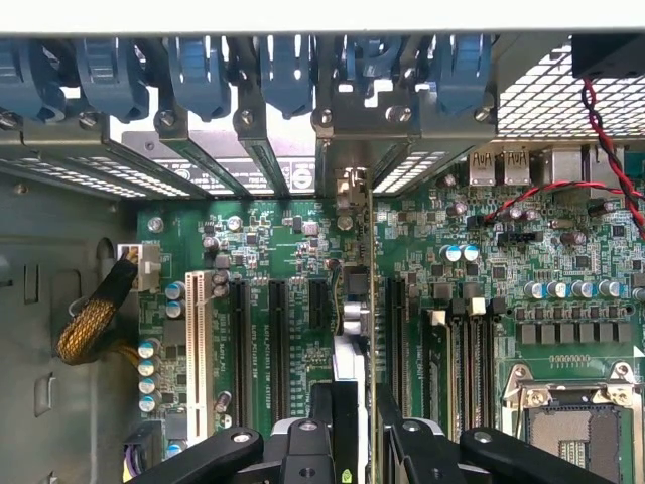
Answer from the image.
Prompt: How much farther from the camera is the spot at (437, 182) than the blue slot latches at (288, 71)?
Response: 123 mm

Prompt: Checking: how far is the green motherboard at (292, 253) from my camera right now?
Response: 211 mm

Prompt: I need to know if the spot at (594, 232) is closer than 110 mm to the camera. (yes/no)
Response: No

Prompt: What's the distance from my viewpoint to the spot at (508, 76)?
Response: 97 mm

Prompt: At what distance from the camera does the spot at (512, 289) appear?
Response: 212 mm

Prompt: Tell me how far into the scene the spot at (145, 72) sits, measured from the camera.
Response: 94 mm

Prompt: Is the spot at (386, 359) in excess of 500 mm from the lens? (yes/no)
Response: No

